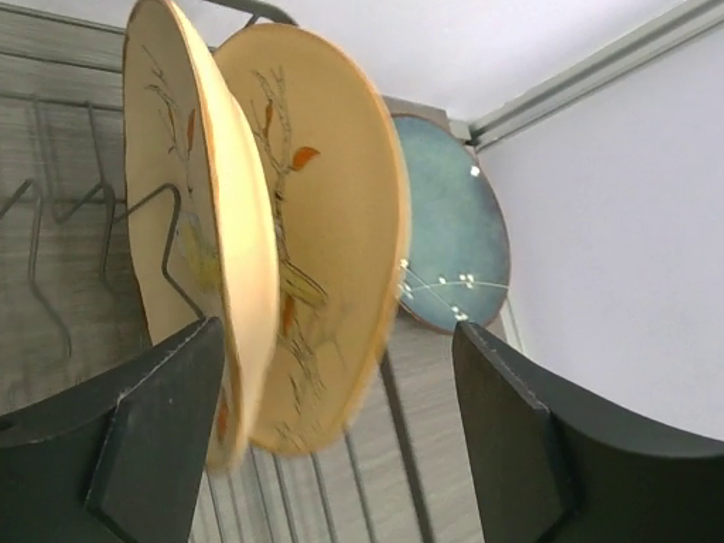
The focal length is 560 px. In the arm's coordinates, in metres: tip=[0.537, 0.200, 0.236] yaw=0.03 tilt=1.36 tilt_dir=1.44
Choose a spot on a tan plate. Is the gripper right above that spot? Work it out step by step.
Tan plate: at (323, 129)
Spot straight below the gripper: (269, 359)
Gap right in the image: about 0.019 m
Gap up in the image: about 0.101 m
Image right, in the arm's axes = (cos(yaw), sin(yaw)) = (cos(0.03), sin(0.03)) = (1.000, 0.030)
Image up, in the arm's axes = (-sin(yaw), cos(yaw)) = (-0.030, 1.000)
Move = gap right * image right + gap up * image up = 0.019 * (1.000, 0.030) + 0.101 * (-0.030, 1.000) = (0.016, 0.102) m
Goal = tip + move = (0.537, 0.200) + (0.016, 0.102) = (0.553, 0.302) m
Length of the move = sqrt(0.016^2 + 0.102^2) = 0.103 m
Lined up (within 0.02 m)? 0.103 >= 0.02, so no
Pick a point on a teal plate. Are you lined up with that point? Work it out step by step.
Teal plate: at (458, 267)
Spot straight below the gripper: (269, 359)
Gap right in the image: about 0.293 m
Gap up in the image: about 0.176 m
Image right, in the arm's axes = (cos(yaw), sin(yaw)) = (cos(0.03), sin(0.03)) = (1.000, 0.030)
Image up, in the arm's axes = (-sin(yaw), cos(yaw)) = (-0.030, 1.000)
Move = gap right * image right + gap up * image up = 0.293 * (1.000, 0.030) + 0.176 * (-0.030, 1.000) = (0.288, 0.185) m
Goal = tip + move = (0.537, 0.200) + (0.288, 0.185) = (0.825, 0.385) m
Length of the move = sqrt(0.288^2 + 0.185^2) = 0.342 m
Lined up (within 0.02 m)? 0.342 >= 0.02, so no
